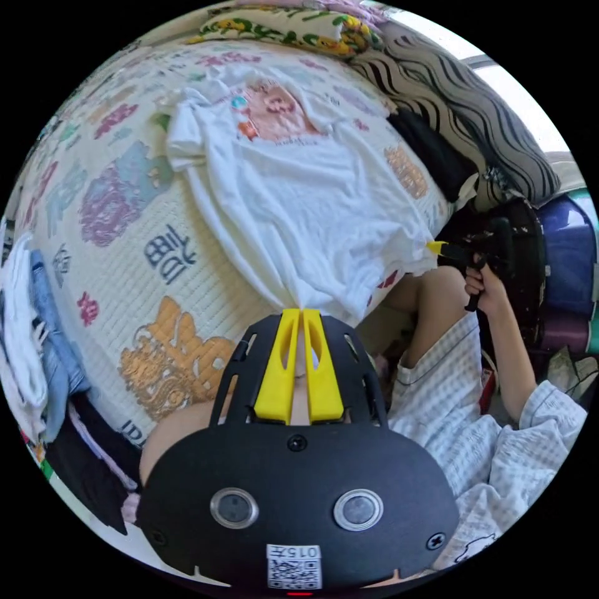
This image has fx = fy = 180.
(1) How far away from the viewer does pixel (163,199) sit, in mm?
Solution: 176
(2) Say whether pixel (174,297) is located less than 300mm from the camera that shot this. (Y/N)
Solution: Y.
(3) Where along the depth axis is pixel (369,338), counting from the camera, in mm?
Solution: 934
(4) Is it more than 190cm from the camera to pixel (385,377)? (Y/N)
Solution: N.
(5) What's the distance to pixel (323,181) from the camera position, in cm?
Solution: 25.4
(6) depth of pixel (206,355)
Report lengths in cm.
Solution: 21.8
